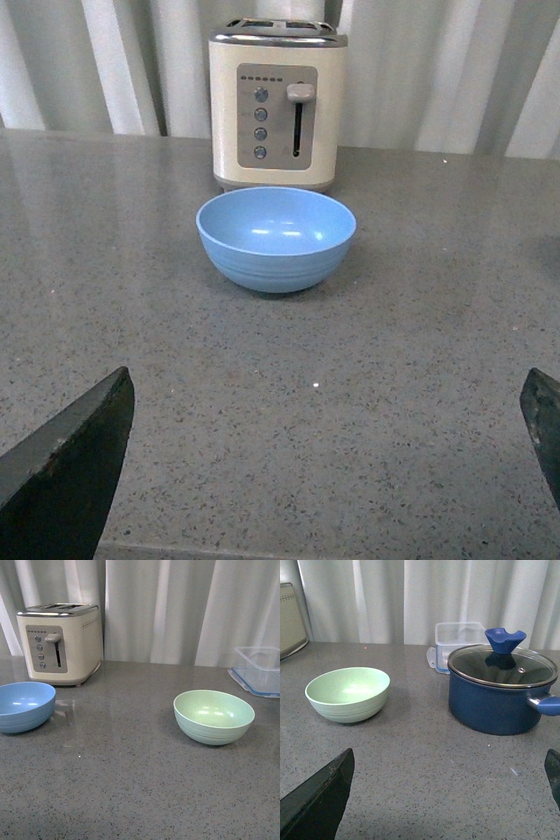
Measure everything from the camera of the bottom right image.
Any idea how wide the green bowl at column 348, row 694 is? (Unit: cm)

Roughly 13 cm.

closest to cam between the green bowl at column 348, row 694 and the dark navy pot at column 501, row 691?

The dark navy pot.

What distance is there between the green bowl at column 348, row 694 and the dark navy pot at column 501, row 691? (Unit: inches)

Roughly 11 in.

